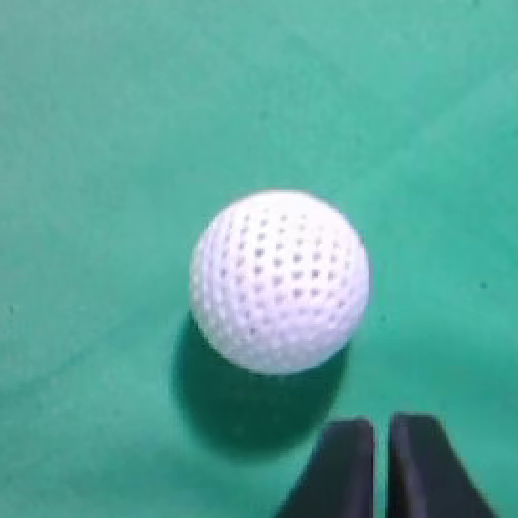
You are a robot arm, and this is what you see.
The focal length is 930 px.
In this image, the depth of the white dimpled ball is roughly nineteen centimetres.
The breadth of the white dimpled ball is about four centimetres.
